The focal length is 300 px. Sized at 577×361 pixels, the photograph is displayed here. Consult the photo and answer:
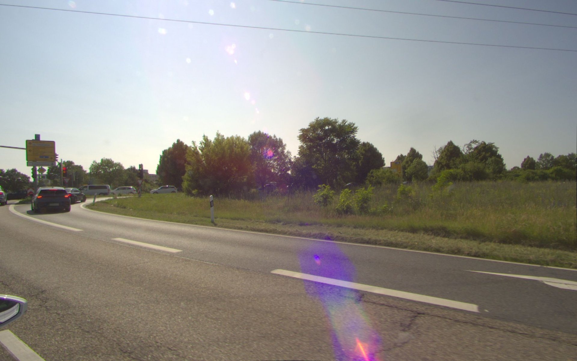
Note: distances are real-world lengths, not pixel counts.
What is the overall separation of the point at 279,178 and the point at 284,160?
286 cm

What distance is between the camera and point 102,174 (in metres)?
77.2

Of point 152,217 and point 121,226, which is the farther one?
point 152,217

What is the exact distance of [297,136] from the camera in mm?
39107

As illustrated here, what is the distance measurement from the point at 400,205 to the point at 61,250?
40.0 feet

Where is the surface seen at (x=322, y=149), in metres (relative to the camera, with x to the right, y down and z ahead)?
(4.38, -4.46, 38.00)

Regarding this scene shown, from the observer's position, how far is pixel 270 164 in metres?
38.2

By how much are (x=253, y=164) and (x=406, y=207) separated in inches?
1036

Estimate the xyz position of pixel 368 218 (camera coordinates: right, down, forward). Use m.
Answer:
(2.86, 1.11, 10.56)

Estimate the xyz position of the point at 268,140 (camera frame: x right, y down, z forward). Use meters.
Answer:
(-2.78, -5.83, 39.52)

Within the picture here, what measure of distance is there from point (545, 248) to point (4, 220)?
19914mm

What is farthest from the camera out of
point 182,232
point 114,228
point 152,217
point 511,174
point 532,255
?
point 511,174

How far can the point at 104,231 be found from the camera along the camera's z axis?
9.95 m

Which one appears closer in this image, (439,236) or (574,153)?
(439,236)

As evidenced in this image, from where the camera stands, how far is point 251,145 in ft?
129

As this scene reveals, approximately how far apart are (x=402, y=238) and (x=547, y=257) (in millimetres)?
3210

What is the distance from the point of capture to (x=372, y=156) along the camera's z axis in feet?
242

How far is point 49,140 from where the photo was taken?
32.9 meters

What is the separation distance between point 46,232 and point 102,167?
75.1m

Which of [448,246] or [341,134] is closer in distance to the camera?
[448,246]

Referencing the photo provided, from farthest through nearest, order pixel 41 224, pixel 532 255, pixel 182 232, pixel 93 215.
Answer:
pixel 93 215
pixel 41 224
pixel 182 232
pixel 532 255

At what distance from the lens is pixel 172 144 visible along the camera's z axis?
6016cm

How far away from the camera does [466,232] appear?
8661mm
